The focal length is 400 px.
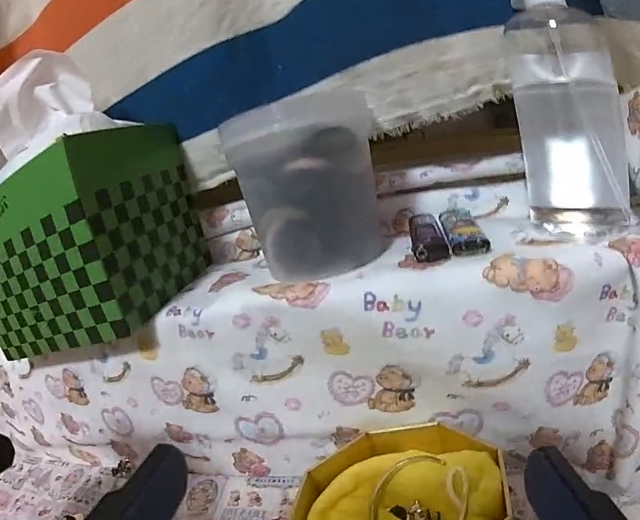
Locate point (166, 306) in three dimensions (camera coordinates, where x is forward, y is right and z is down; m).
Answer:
(0.259, -0.105, 0.028)

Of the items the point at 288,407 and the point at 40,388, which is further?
the point at 40,388

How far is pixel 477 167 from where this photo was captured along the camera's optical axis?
10.96 inches

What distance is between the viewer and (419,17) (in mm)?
220

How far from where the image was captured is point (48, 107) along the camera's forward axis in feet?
0.865

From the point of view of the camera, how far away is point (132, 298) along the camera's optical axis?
233mm

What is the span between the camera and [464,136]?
12.50 inches

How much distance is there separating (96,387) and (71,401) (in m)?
0.045

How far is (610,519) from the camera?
5.2 cm

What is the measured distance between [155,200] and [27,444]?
0.338 metres

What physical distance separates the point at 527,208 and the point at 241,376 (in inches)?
9.09

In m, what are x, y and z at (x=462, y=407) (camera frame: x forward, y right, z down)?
(0.215, 0.084, 0.086)

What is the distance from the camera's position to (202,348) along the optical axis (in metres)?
0.240

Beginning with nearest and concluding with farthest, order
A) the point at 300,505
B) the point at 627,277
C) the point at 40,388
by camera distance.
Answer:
the point at 627,277, the point at 300,505, the point at 40,388

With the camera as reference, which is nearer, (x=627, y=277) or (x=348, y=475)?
(x=627, y=277)

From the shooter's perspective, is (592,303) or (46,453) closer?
(592,303)

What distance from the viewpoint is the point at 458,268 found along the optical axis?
0.197 m

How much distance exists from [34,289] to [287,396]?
19.4cm

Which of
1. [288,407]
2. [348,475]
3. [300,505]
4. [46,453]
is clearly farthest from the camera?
[46,453]

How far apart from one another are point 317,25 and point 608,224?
23.1 centimetres

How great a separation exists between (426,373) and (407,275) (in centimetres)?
5.7

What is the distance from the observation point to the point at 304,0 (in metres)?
0.243

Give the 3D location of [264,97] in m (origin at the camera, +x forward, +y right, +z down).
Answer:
(0.290, -0.044, -0.127)
